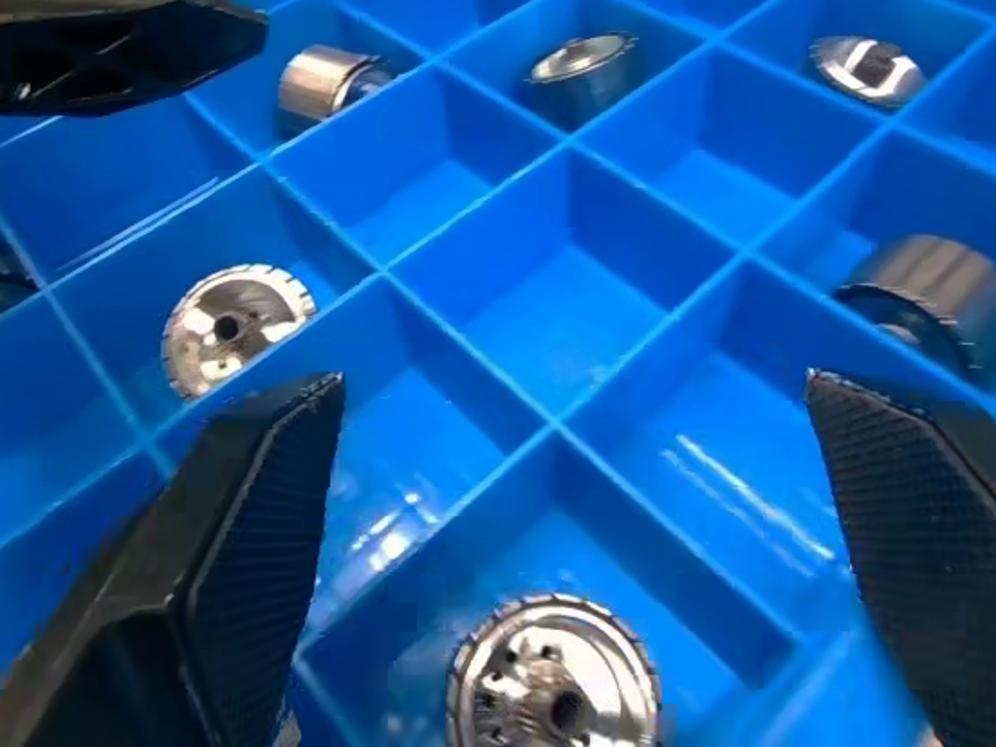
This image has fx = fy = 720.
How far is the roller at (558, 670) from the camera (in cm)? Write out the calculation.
Actual size ≈ 3.6 cm
Edges: (450, 670), (654, 670)
Size in pixels = 654 - 450 = 204 px
Distance from the camera = focal length × actual size / size in pixels = 720 × 3.6 / 204 = 12.7 cm
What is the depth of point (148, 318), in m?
0.18
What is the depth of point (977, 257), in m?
0.15
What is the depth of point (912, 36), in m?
0.21
